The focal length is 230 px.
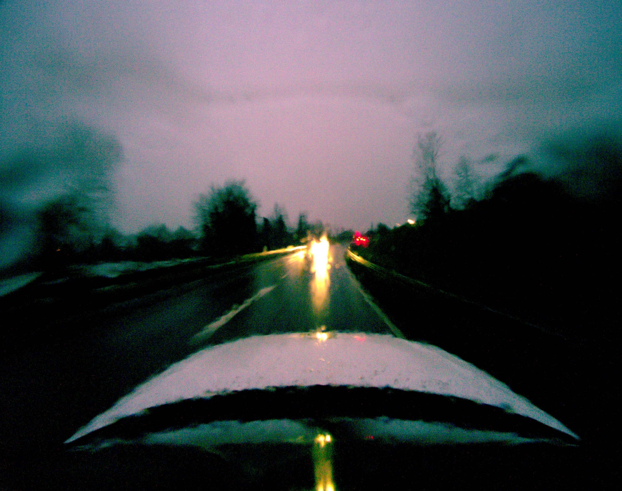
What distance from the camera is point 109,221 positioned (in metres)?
9.81

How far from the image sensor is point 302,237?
175 feet

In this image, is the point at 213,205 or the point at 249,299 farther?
the point at 213,205

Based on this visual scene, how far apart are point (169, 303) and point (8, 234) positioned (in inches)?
816

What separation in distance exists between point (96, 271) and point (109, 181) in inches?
618

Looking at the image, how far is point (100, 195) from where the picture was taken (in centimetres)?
954

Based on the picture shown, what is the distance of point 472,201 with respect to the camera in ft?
62.3

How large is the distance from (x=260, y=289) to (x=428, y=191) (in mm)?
23413

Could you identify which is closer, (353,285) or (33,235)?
(353,285)

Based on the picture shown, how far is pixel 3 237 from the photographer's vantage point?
16.4m

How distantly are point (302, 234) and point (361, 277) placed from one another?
4290 cm

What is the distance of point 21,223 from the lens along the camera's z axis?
16.3m

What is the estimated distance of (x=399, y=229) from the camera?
29739 millimetres

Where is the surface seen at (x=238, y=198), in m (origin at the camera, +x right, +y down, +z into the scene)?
(-7.95, -4.61, 24.03)

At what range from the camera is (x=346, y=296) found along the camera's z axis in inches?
266

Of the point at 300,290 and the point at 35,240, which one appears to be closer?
the point at 300,290

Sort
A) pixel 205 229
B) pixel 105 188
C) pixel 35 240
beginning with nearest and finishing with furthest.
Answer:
pixel 105 188, pixel 35 240, pixel 205 229

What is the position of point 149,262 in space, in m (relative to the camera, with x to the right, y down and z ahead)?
(-17.65, 1.90, 24.78)

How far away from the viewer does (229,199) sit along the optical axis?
23419 mm

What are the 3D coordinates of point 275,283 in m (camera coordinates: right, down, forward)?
(-1.50, 1.46, 8.73)

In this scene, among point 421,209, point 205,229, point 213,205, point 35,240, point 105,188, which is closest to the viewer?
point 105,188

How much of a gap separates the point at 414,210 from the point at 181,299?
32361mm

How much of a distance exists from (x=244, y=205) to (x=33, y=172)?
53.3 ft
